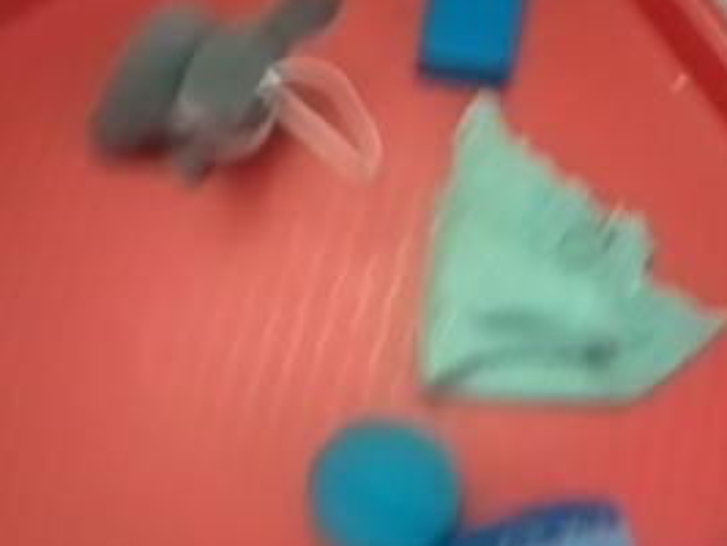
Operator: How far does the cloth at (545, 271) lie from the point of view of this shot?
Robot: Roughly 10.2 inches
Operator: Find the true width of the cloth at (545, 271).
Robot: Roughly 3.2 inches
